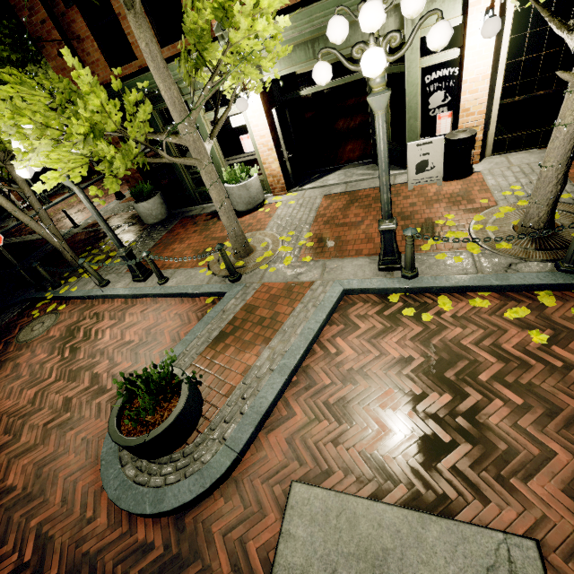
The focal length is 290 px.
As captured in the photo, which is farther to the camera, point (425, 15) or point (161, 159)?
point (161, 159)

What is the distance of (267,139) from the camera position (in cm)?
791

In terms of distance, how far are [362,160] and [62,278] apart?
32.7 feet

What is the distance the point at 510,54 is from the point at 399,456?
25.9 ft

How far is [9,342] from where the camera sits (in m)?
6.95

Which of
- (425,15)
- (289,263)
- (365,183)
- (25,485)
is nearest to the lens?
(425,15)

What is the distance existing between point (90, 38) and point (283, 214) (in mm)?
6829

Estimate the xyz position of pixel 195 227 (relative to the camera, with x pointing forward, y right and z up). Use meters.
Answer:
(8.93, -2.83, 1.86)

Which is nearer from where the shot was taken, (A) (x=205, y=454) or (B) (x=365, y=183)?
(A) (x=205, y=454)

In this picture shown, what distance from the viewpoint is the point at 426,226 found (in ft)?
18.5

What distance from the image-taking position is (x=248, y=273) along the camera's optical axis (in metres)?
6.07

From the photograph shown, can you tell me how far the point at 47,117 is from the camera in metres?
3.57

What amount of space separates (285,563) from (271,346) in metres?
2.39

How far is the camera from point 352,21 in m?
6.06

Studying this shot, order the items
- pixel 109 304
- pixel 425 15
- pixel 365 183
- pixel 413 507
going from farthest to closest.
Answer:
pixel 365 183, pixel 109 304, pixel 425 15, pixel 413 507

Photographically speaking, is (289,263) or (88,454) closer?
(88,454)

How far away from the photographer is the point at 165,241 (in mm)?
8727

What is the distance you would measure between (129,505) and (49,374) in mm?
3805

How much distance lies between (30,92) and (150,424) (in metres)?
4.75

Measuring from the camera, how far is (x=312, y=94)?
1520 cm

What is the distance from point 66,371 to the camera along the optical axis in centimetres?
548

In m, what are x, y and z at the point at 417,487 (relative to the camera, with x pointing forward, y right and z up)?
(2.72, 1.24, -1.90)

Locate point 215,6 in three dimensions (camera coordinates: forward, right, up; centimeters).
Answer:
(293, -73, 286)
